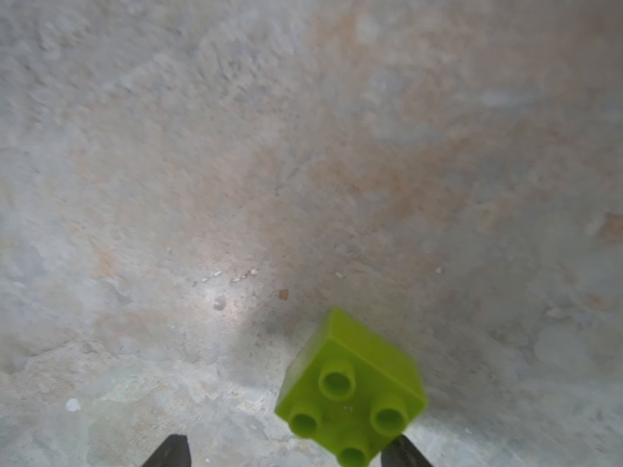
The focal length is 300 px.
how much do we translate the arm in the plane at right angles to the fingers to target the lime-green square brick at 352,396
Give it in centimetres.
right: 1.8, up: 2.3
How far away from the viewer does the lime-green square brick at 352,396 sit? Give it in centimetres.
8.3
